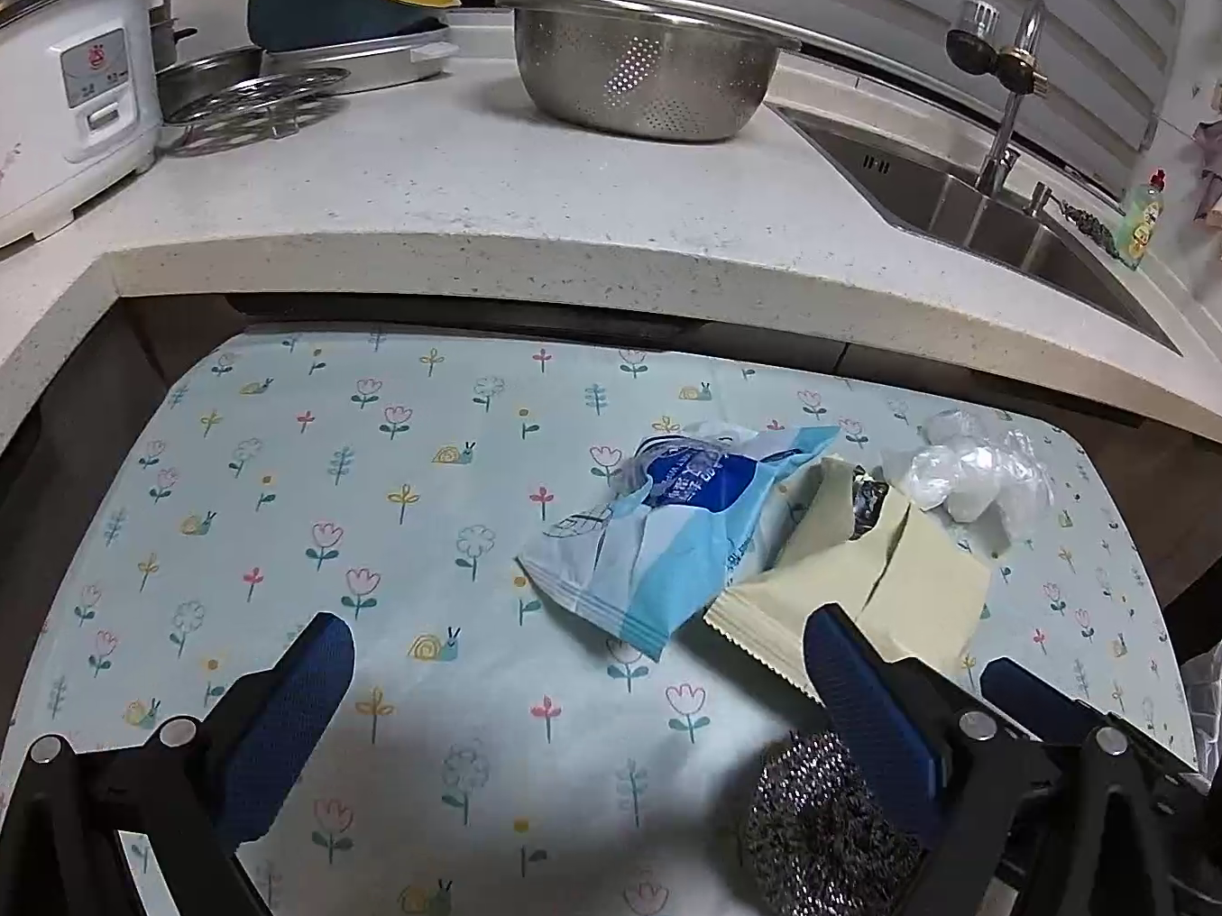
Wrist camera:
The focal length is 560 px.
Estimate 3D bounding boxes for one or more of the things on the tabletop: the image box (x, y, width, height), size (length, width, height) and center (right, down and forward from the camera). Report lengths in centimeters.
blue plastic package: [518, 426, 320, 234]; [12.6, 6.8, 5.1]; [3.4, 2.2, 22.0] cm

